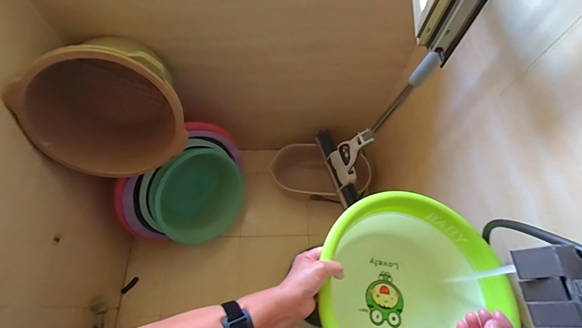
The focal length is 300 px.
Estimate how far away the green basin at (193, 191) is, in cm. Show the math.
Edge pixels: (198, 148), (198, 244)
True size ≈ 38.2 cm
Size in pixels = 244 - 148 = 96 px
Depth = focal length × true size / size in pixels = 300 × 38.2 / 96 = 119.4 cm
